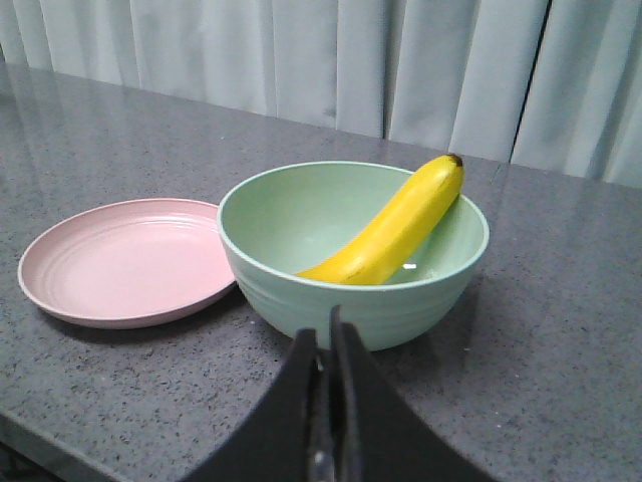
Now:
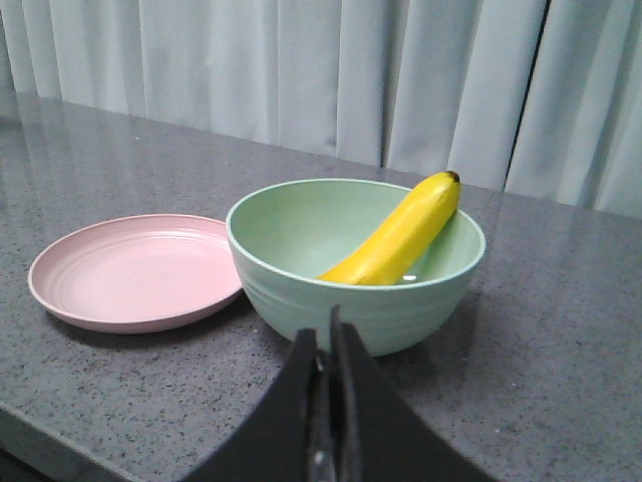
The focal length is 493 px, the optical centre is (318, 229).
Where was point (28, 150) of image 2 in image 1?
[19, 127]
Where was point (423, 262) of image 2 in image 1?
[424, 250]
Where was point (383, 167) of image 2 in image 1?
[385, 138]
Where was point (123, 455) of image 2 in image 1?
[118, 458]
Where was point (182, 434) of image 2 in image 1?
[177, 434]
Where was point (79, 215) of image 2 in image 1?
[72, 198]
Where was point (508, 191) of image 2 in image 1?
[514, 162]
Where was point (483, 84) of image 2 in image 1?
[489, 51]
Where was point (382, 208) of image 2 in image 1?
[382, 191]
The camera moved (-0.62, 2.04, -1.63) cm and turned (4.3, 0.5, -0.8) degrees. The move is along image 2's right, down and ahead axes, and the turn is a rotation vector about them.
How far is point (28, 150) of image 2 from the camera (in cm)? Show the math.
In image 1: (19, 127)
Lens distortion: small
With the camera's turn undone = (19, 127) rotated by (-4.3, -0.5, 0.8) degrees = (18, 160)
Disparity in x = 18 - 28 = -10 px
Pixels from centre = 18 - 318 = -300 px
Depth = (focal length * move right - pixels from centre * move ahead) / disparity = (493 * (-0.62) - (-300) * (-1.63)) / (-10) = (-305.66 - 489) / (-10) = -794.66 / (-10) = 79.5 cm
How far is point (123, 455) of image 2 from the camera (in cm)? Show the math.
In image 1: (118, 458)
Lens distortion: small
With the camera's turn undone = (118, 458) rotated by (-4.3, -0.5, 0.8) degrees = (101, 503)
Disparity in y = 503 - 455 = 48 px
Pixels from centre = 503 - 229 = 274 px
Depth = (focal length * move down - pixels from centre * move ahead) / disparity = (493 * 2.04 - 274 * (-1.63)) / 48 = (1005.72 - (-446.62)) / 48 = 1452.34 / 48 = 30.3 cm
